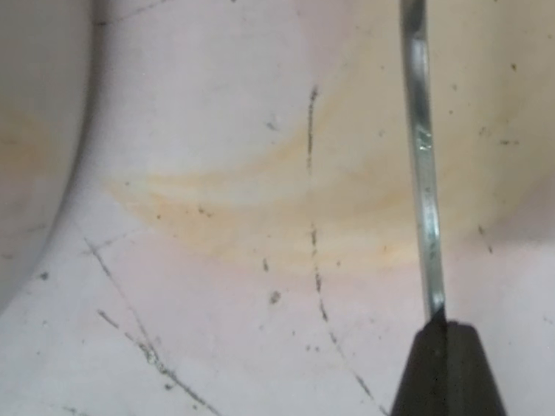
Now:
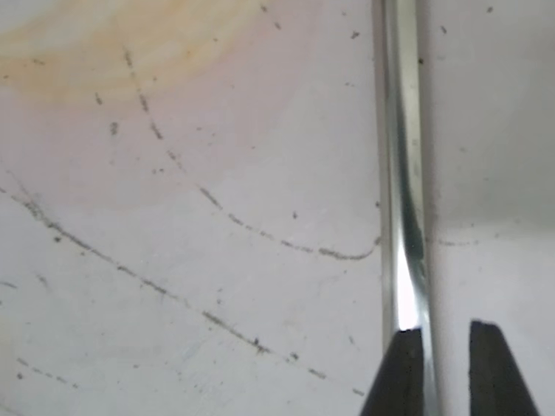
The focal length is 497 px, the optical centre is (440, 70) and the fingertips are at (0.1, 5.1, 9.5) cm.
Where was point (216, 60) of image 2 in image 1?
[414, 263]
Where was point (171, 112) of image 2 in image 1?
[346, 298]
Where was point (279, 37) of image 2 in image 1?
[492, 260]
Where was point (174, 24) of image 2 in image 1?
[378, 218]
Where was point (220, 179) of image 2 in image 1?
[380, 372]
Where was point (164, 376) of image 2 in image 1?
out of view
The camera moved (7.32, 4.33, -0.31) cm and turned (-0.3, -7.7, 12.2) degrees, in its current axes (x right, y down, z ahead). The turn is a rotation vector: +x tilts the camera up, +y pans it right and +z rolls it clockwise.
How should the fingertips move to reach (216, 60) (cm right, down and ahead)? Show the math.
Match in image 1: (414, 263)
Lens distortion: small
With the camera's turn undone = (414, 263) rotated by (0.3, 7.7, -12.2) degrees = (522, 255)
Disparity in x = 522 − 216 = 306 px
Pixels from centre = 522 − 440 = 82 px
Depth = (focal length × move right − pixels from centre × move ahead) ÷ disparity = (497 × 7.32 − 82 × (-0.31)) ÷ 306 = (3638.04 − (-25.42)) ÷ 306 = 3663.46 ÷ 306 = 12.0 cm
Right of the camera = (x − centre x) × depth ÷ focal length = (216 − 440) × 12.0 ÷ 497 = -5.4 cm
Down from the camera = (y − centre y) × depth ÷ focal length = (60 − 70) × 12.0 ÷ 497 = -0.2 cm
From the fingertips = (right, down, depth) − fingertips = (-5.4, -0.2, 12.0) − (0.1, 5.1, 9.5) = (-5.5, -5.3, 2.5) cm
If I closed now, would that point be between the fingertips? no
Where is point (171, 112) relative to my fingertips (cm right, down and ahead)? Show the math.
Match in image 1: (346, 298)
Lens distortion: small
With the camera's turn undone = (346, 298) rotated by (0.3, 7.7, -12.2) degrees = (463, 300)
Disparity in x = 463 − 171 = 292 px
Pixels from centre = 463 − 440 = 23 px
Depth = (focal length × move right − pixels from centre × move ahead) ÷ disparity = (497 × 7.32 − 23 × (-0.31)) ÷ 292 = (3638.04 − (-7.13)) ÷ 292 = 3645.17 ÷ 292 = 12.5 cm
Right of the camera = (x − centre x) × depth ÷ focal length = (171 − 440) × 12.5 ÷ 497 = -6.8 cm
Down from the camera = (y − centre y) × depth ÷ focal length = (112 − 70) × 12.5 ÷ 497 = 1.1 cm
From the fingertips = (right, down, depth) − fingertips = (-6.8, 1.1, 12.5) − (0.1, 5.1, 9.5) = (-6.9, -4.0, 3.0) cm
If I closed now, would that point be between the fingertips? no
